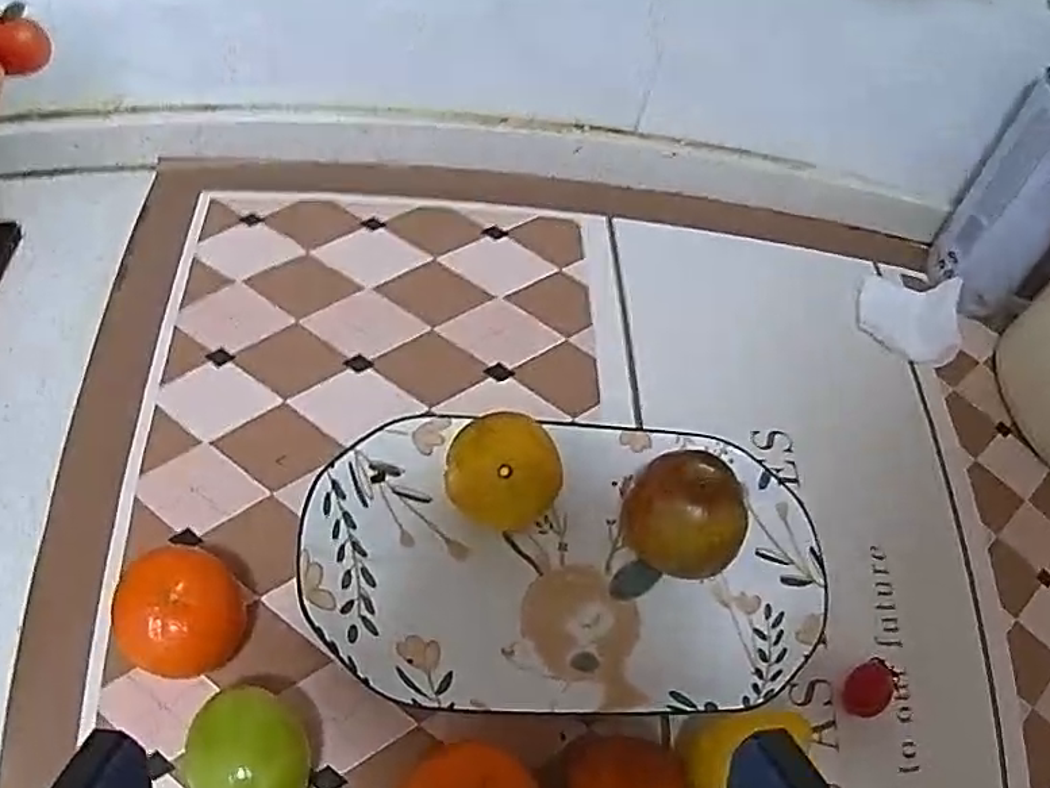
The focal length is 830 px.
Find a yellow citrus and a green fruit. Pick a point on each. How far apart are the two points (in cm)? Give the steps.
Yellow citrus: at (497, 475), depth ≈ 38.7 cm
Green fruit: at (242, 761), depth ≈ 32.8 cm
Difference across the image ≈ 16.3 cm
Depth difference = 38.7 - 32.8 = 5.9 cm
Distance = √(difference across the image² + depth difference²) = √(16.3² + 5.9²) = 17.3 cm
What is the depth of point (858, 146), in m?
0.53
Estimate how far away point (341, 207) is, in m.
0.54
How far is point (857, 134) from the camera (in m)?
0.52
